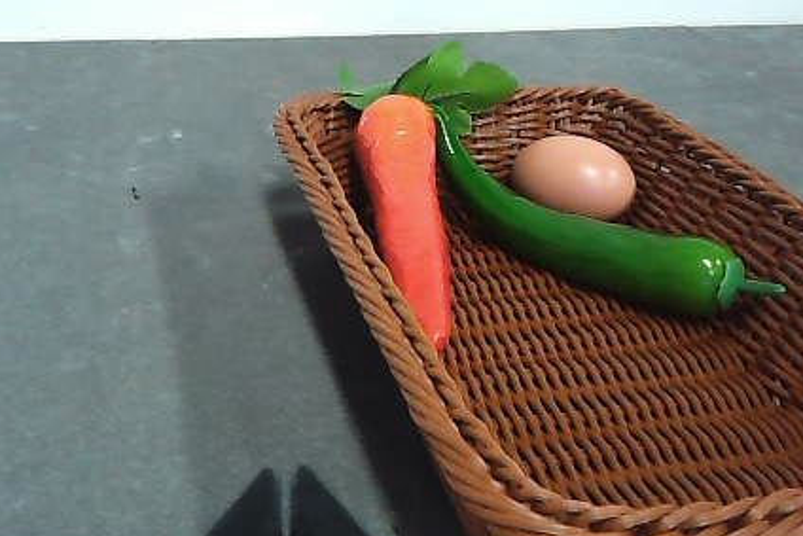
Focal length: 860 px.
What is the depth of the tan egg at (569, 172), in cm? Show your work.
Real size ≈ 5.8 cm
Endpoints: (515, 159), (634, 189)
Size in the image = √((634 - 515)² + (189 - 159)²) = 123 px
Depth = focal length × real size / size in the image = 860 × 5.8 / 123 = 40.6 cm
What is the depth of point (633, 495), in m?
0.281
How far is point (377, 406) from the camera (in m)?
0.328
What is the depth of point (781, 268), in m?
0.342
